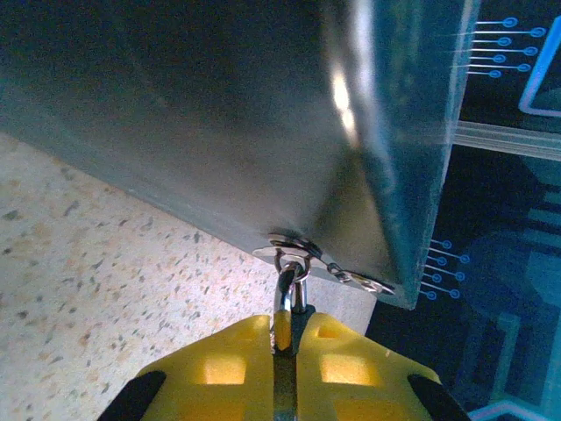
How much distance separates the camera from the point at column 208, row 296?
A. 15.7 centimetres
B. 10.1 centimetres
A. 15.7 centimetres
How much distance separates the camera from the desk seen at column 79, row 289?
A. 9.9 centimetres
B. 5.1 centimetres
A. 9.9 centimetres
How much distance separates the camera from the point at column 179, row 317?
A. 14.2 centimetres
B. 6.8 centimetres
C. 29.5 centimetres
A. 14.2 centimetres
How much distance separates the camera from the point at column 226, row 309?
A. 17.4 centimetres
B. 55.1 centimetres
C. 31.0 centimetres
A. 17.4 centimetres
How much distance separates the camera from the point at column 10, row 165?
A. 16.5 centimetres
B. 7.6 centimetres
B. 7.6 centimetres
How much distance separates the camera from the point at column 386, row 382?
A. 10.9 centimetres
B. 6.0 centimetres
B. 6.0 centimetres
